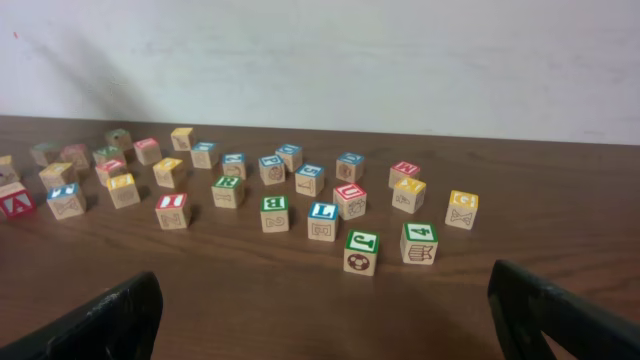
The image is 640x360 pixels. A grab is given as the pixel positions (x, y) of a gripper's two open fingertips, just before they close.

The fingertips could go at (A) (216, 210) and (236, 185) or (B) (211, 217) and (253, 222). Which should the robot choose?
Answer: A

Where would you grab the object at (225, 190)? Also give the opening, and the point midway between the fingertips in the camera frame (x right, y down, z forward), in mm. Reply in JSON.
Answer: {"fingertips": [[211, 195], [249, 199]], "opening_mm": 52, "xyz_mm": [-112, 25, 420]}

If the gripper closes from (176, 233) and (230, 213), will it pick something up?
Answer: No

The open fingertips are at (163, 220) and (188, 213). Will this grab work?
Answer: No

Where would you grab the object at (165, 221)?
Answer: [[154, 218], [198, 216]]

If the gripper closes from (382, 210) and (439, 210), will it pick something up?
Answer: No

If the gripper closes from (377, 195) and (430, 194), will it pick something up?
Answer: Yes

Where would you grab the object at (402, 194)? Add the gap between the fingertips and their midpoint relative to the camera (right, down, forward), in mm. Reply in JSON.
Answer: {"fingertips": [[378, 187], [428, 191]], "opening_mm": 65, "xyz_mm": [116, 14, 434]}

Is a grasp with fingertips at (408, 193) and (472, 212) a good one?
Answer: No

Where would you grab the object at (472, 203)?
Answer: [[438, 209], [483, 222]]

